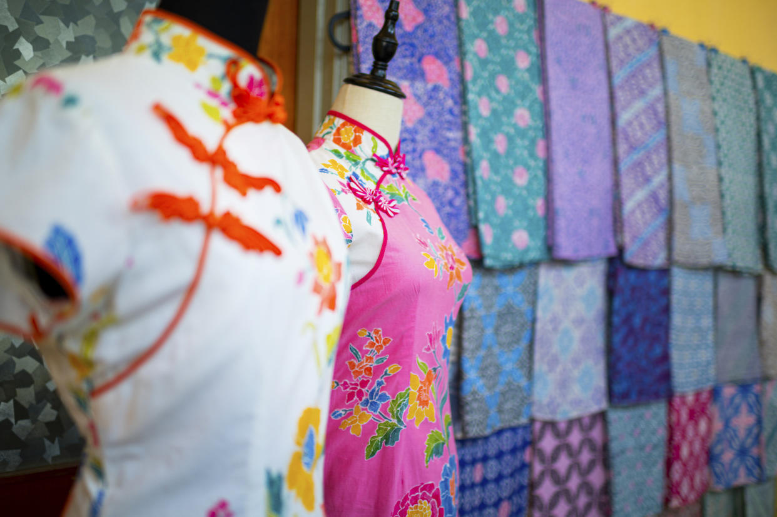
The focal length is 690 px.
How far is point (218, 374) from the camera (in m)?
0.590
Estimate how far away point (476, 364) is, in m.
1.145
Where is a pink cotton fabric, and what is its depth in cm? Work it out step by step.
Location: (689, 447)
Edge pixels: (683, 504), (694, 392)
Apparent span = sqrt((694 - 683)^2 + (504 - 392)^2) = 113 px
Actual span ≈ 24.7 cm
Distance from the camera = focal length * actual span / apparent span = 690 * 24.7 / 113 = 150.8 cm
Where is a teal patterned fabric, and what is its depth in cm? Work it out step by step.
Location: (737, 159)
Edge pixels: (729, 57), (746, 271)
Apparent span = sqrt((746 - 729)^2 + (271 - 57)^2) = 215 px
Actual span ≈ 49.4 cm
Distance from the camera = focal length * actual span / apparent span = 690 * 49.4 / 215 = 158.5 cm
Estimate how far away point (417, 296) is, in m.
0.786
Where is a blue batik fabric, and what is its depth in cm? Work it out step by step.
Location: (497, 349)
Edge pixels: (488, 433), (505, 270)
Apparent span = sqrt((505 - 488)^2 + (433 - 270)^2) = 164 px
Actual span ≈ 28.2 cm
Distance from the camera = focal length * actual span / apparent span = 690 * 28.2 / 164 = 118.6 cm
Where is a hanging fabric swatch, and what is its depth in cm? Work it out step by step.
Location: (639, 140)
Edge pixels: (630, 19), (649, 266)
Apparent span = sqrt((649 - 630)^2 + (266 - 19)^2) = 248 px
Actual span ≈ 49.9 cm
Distance from the camera = focal length * actual span / apparent span = 690 * 49.9 / 248 = 138.8 cm
